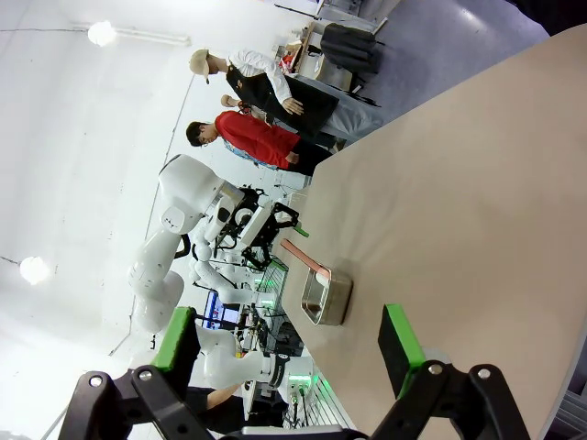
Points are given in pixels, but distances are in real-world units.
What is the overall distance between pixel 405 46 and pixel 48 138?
4816 mm

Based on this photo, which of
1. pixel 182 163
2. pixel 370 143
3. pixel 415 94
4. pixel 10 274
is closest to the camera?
pixel 182 163

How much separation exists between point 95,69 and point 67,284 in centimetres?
321.3

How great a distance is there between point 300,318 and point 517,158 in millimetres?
815

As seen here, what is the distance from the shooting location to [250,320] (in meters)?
2.854

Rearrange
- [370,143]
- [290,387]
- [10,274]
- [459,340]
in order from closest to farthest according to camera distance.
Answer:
[459,340]
[370,143]
[290,387]
[10,274]

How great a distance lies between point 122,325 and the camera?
4.221 m

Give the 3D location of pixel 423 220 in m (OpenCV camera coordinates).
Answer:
(0.202, -0.007, 0.500)

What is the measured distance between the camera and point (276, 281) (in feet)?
7.920

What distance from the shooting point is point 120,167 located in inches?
163.98

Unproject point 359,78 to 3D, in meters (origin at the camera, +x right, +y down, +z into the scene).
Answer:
(0.818, -1.897, 3.961)

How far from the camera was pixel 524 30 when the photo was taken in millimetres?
1239

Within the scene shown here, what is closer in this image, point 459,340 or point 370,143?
point 459,340

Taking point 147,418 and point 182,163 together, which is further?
point 182,163

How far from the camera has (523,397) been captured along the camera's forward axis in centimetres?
22.9

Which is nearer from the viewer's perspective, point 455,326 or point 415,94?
point 455,326

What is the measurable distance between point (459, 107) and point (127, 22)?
5.237 meters

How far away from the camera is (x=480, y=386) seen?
8.2cm

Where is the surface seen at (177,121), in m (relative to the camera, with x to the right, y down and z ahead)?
(-1.692, -1.478, 4.382)

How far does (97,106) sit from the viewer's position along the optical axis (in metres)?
3.999

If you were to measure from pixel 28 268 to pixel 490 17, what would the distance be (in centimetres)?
472.0

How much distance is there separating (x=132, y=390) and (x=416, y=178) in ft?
1.790

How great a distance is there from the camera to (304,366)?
1147 mm
